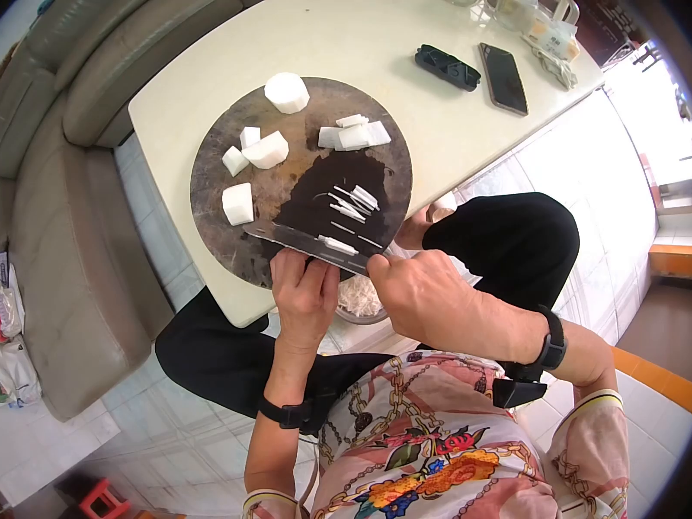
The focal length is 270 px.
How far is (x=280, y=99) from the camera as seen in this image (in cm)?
29.4

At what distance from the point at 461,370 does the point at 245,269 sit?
0.337 m

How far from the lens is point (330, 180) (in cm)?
32.7

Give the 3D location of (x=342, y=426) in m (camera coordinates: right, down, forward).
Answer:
(0.000, 0.244, 0.336)

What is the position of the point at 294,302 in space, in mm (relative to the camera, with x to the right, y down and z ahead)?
(-53, 45, 269)

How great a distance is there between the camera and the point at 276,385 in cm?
29.8

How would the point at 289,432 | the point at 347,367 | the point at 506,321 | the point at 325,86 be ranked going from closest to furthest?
1. the point at 506,321
2. the point at 289,432
3. the point at 325,86
4. the point at 347,367

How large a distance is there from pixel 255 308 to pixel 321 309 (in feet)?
0.444

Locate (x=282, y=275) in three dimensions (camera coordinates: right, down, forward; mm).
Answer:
(-70, 17, 287)

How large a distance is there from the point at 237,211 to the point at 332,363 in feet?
1.011

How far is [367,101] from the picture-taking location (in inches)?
12.61

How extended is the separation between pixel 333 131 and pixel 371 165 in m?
0.067

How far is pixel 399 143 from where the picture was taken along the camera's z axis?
32.2 cm

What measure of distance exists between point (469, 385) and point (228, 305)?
37.7cm

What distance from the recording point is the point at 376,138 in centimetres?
31.6

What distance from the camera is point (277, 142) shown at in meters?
0.301

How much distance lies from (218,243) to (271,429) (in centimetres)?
26.1

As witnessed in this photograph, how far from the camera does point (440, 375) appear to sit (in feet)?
1.082

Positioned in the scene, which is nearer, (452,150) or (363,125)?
(363,125)

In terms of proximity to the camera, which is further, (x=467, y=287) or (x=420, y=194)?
(x=420, y=194)

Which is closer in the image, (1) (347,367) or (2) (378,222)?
(2) (378,222)

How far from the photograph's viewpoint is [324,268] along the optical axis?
29.3 centimetres

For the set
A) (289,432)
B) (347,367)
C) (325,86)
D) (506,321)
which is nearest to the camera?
(506,321)
